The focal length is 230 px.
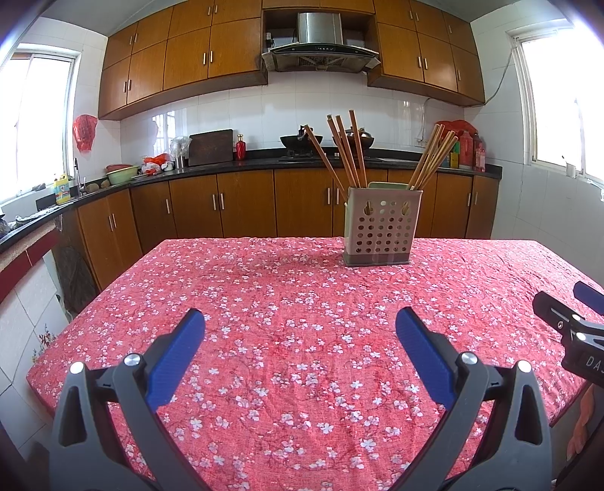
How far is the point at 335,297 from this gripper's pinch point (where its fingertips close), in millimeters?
212

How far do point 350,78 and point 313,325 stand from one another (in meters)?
2.159

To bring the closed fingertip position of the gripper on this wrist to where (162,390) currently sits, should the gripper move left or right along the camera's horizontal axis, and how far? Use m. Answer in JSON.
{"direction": "left", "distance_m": 0.049}

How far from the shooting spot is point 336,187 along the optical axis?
148.0 cm

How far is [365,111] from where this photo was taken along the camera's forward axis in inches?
69.96

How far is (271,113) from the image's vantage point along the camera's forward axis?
5.826ft

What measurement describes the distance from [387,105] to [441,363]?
227.9cm

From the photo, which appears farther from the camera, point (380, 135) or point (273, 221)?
point (380, 135)

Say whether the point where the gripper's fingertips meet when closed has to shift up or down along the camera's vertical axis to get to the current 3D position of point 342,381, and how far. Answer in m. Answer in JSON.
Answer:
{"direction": "down", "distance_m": 0.097}

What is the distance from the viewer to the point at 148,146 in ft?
5.920

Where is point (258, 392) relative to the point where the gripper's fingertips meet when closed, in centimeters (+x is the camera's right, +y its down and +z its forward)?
(-4.1, 10.2, 5.5)

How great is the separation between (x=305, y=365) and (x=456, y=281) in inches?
12.15

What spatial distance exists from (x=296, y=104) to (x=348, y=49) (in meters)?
0.697

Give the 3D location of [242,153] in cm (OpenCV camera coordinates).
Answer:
(-50.3, -78.9, 182.1)

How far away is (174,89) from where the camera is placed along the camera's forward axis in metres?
1.332

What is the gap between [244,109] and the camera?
5.734 ft

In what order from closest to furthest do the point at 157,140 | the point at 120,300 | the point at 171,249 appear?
the point at 120,300 < the point at 171,249 < the point at 157,140

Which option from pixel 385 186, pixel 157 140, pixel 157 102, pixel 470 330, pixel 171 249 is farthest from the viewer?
pixel 157 140

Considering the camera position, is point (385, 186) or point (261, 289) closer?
point (261, 289)

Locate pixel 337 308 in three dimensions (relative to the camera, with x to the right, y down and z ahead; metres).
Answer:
(0.050, 0.084, 0.309)

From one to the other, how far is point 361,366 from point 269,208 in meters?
1.387

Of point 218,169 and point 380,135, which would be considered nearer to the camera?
point 218,169

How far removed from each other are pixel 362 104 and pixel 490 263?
1891mm

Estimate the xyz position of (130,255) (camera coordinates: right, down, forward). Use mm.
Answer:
(-1325, 71, 1449)

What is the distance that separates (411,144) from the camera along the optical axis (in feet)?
6.177

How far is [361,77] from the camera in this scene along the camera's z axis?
1648 millimetres

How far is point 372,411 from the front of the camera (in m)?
0.161
